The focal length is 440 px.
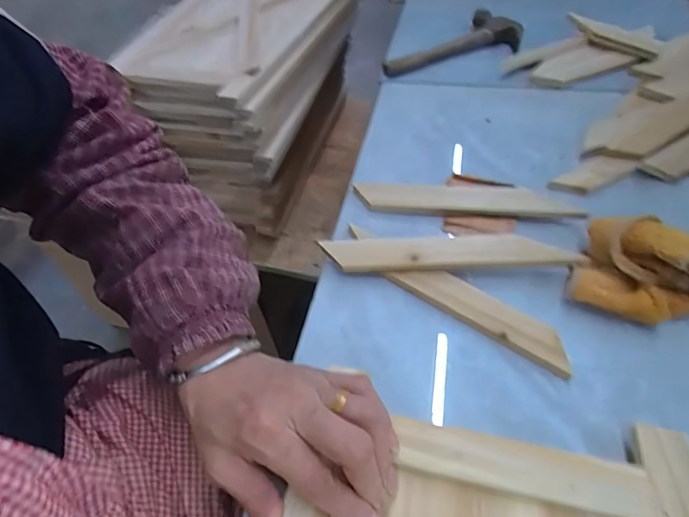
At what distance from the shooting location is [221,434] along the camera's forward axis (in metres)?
0.23

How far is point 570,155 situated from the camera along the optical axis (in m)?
0.43

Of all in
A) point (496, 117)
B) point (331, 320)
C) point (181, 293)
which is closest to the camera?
point (181, 293)

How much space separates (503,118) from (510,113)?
1.2 centimetres

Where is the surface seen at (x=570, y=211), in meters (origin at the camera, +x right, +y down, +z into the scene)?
(0.188, -0.040, 0.371)

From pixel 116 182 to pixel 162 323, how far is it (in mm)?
91

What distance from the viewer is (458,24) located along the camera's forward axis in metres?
0.84

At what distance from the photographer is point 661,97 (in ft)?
1.46

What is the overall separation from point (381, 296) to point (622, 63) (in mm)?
441

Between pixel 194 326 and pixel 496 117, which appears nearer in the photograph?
pixel 194 326

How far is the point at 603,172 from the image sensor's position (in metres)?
0.41

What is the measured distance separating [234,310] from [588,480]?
222 millimetres

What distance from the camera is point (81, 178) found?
25.3 centimetres

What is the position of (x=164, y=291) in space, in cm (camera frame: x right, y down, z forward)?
(-10.4, 1.9, 24.8)

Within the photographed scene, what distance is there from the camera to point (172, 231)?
26.5cm

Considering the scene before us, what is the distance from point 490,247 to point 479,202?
65 mm

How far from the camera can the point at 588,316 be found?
322mm

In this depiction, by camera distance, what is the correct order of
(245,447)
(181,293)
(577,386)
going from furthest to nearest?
(577,386)
(181,293)
(245,447)

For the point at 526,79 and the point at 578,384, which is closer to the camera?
the point at 578,384

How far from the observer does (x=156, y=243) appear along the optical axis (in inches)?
10.35

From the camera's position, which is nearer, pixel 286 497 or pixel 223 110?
pixel 286 497

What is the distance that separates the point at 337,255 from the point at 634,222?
219mm

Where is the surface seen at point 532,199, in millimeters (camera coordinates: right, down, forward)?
(163, -51, 384)
